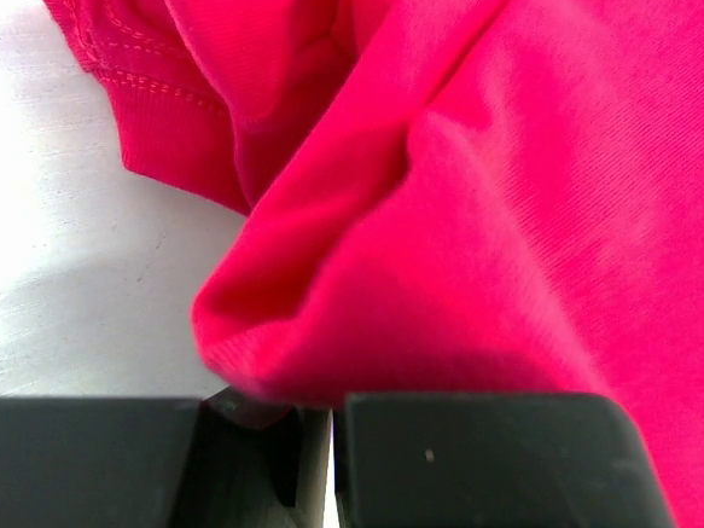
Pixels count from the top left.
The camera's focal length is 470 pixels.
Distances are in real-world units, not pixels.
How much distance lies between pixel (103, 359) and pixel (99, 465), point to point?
Approximately 96 mm.
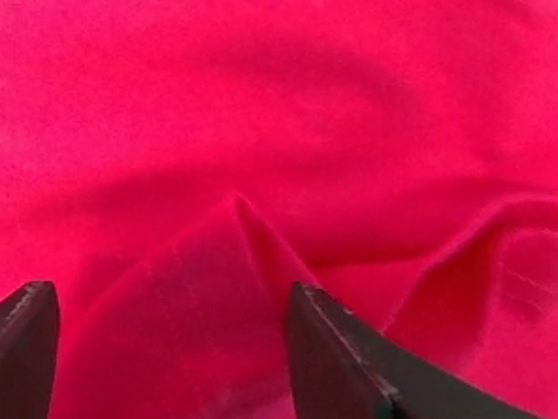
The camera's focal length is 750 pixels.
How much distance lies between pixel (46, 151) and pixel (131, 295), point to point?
Approximately 39 mm.
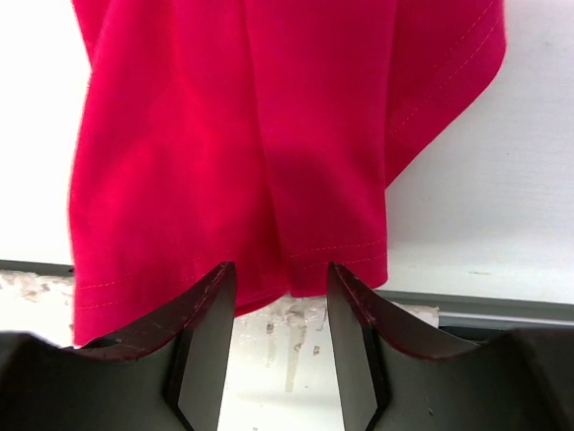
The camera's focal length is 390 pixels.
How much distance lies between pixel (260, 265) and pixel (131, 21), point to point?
Approximately 98 mm.
